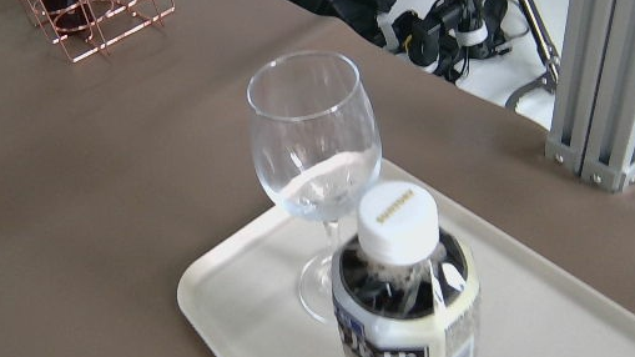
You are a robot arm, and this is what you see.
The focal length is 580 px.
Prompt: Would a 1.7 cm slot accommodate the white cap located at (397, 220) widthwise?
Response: no

